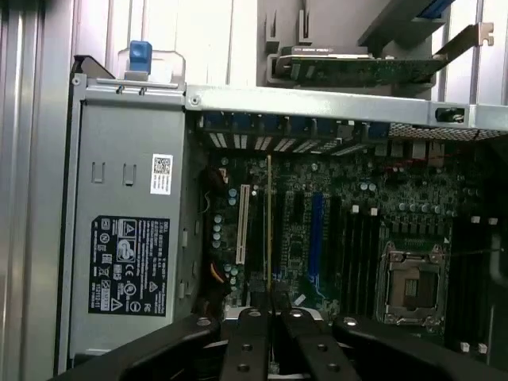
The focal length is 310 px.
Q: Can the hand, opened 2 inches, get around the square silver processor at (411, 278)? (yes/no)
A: No.
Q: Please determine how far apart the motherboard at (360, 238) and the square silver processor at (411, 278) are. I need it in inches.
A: 3.0 inches.
